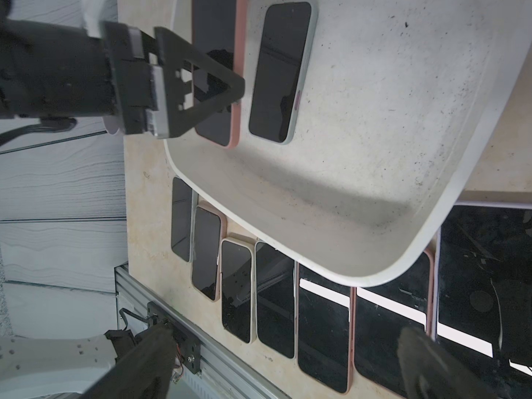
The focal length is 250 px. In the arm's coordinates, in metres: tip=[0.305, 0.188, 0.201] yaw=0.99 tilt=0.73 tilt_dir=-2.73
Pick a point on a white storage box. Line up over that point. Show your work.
White storage box: at (379, 274)
Where the gripper would land: (400, 234)
Offset right in the picture ≈ 0.000 m
Offset up in the picture ≈ -0.017 m
Picture right, in the arm's axes = (cos(yaw), sin(yaw)) = (cos(0.99), sin(0.99)) = (0.549, 0.836)
Picture up, in the arm's axes = (-sin(yaw), cos(yaw)) = (-0.836, 0.549)
Move = offset right * picture right + offset up * picture up = 0.000 * (0.549, 0.836) + (-0.017) * (-0.836, 0.549) = (0.014, -0.009) m
Target = tip + move = (0.305, 0.188) + (0.014, -0.009) = (0.319, 0.179) m
Length of the move = sqrt(0.014^2 + (-0.009)^2) = 0.017 m
Already lined up (within 0.02 m)? 0.017 < 0.02, so yes
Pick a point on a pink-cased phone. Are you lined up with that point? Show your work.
Pink-cased phone: at (214, 15)
Where the gripper would land: (400, 234)
Offset right in the picture ≈ -0.137 m
Offset up in the picture ≈ 0.182 m
Picture right, in the arm's axes = (cos(yaw), sin(yaw)) = (cos(0.99), sin(0.99)) = (0.549, 0.836)
Picture up, in the arm's axes = (-sin(yaw), cos(yaw)) = (-0.836, 0.549)
Move = offset right * picture right + offset up * picture up = -0.137 * (0.549, 0.836) + 0.182 * (-0.836, 0.549) = (-0.227, -0.015) m
Target = tip + move = (0.305, 0.188) + (-0.227, -0.015) = (0.078, 0.173) m
Length of the move = sqrt((-0.227)^2 + (-0.015)^2) = 0.227 m
Lined up (within 0.02 m)? 0.227 >= 0.02, so no
